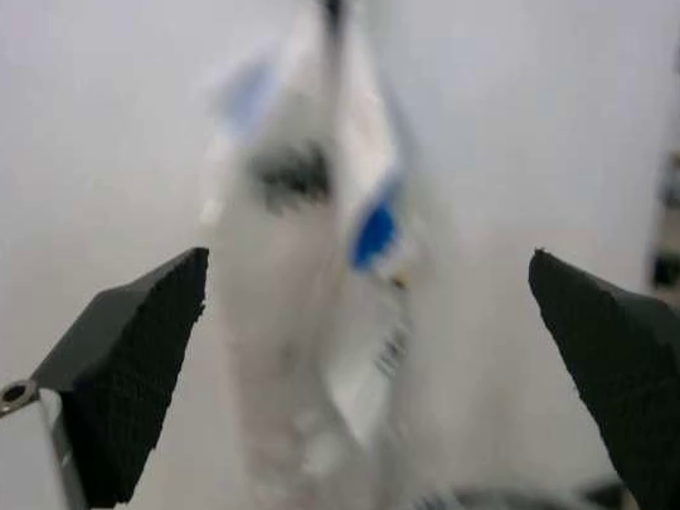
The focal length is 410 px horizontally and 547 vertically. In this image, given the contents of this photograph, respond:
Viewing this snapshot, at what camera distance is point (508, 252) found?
19.76 inches

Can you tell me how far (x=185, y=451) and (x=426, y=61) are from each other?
1.255 feet

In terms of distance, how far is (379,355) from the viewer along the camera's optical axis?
0.381 meters

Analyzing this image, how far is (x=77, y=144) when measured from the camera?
1.063 feet

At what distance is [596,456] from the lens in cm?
63.4

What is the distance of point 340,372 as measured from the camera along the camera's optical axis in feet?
1.141

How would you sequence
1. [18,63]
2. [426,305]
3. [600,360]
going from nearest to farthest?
[600,360] → [18,63] → [426,305]

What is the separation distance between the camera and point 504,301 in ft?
1.682

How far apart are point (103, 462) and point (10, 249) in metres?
0.328

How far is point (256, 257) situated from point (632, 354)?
29.9cm

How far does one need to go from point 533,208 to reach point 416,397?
0.739 ft

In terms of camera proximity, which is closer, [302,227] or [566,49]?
[302,227]

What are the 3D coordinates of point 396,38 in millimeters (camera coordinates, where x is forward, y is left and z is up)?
(407, -55, 160)

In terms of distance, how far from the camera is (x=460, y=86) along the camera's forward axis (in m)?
0.441

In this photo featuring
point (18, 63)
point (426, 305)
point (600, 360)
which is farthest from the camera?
point (426, 305)

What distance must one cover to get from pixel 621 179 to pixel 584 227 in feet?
0.242

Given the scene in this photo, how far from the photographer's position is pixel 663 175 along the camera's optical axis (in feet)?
1.904

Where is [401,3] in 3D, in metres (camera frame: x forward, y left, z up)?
(0.402, -0.060, 0.184)

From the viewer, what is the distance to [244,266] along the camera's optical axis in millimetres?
349

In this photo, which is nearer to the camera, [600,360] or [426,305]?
[600,360]

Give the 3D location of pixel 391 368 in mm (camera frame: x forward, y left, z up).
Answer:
(386, -48, -81)

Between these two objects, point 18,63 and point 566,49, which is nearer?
point 18,63

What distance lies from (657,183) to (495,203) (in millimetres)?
283
